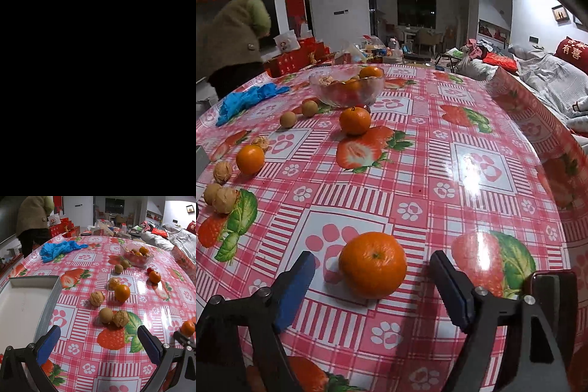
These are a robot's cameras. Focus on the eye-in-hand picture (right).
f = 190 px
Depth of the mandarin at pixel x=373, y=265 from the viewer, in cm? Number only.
8.8

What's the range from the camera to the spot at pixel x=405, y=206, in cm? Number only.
15.2

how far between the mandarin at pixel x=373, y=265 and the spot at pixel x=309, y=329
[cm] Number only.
6.5

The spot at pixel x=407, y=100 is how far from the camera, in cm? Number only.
29.0

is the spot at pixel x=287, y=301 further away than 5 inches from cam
Nope.

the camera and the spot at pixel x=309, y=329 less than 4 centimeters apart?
Nope.

